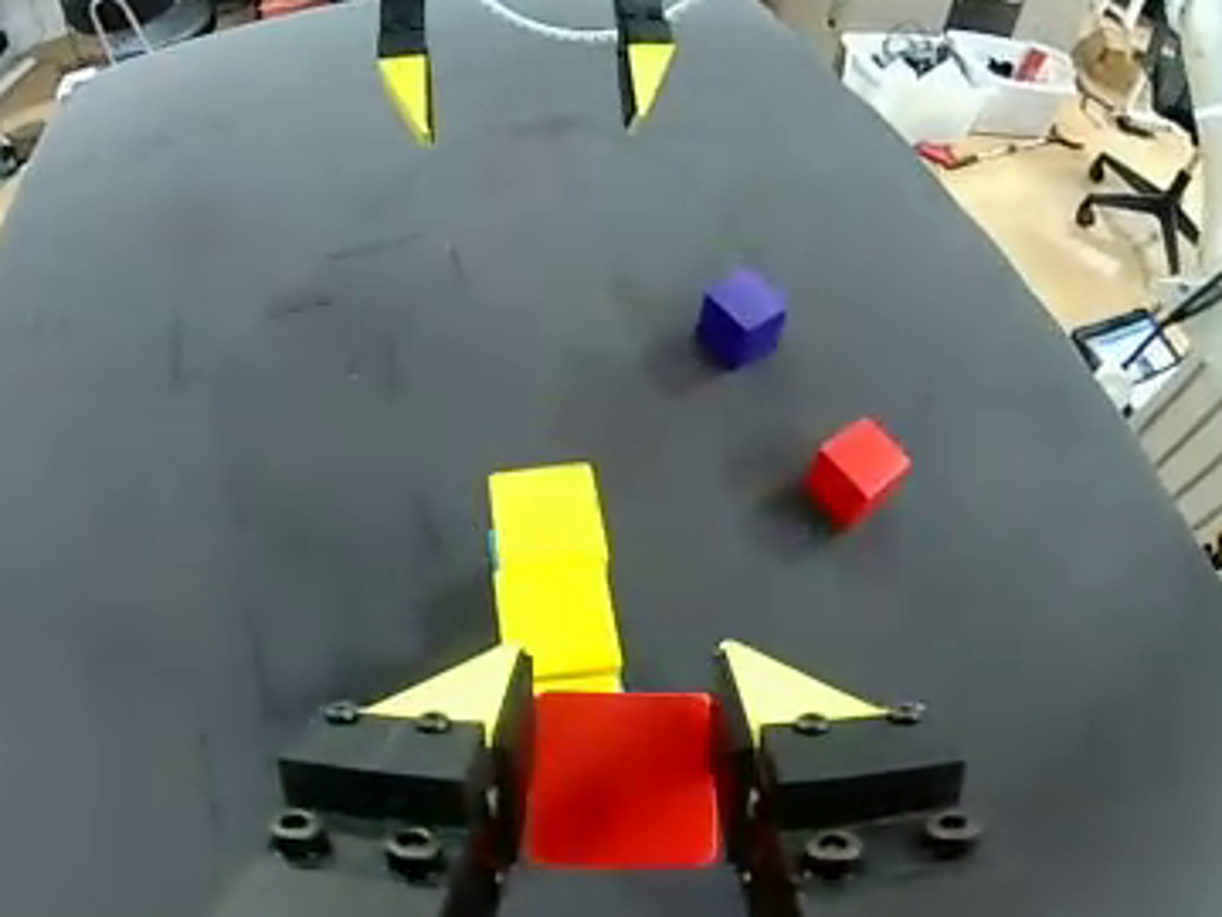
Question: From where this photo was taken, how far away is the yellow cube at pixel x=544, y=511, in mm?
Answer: About 200mm.

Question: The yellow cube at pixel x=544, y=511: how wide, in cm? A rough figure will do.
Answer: Probably around 3cm.

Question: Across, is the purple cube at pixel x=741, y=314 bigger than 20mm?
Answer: Yes.

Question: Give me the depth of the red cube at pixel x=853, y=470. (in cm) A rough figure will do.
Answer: 28cm.

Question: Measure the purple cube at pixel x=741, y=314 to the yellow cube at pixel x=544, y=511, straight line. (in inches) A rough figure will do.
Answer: Around 7in, point to point.

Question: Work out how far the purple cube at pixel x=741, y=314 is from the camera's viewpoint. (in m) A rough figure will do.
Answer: I'd estimate 0.33m.

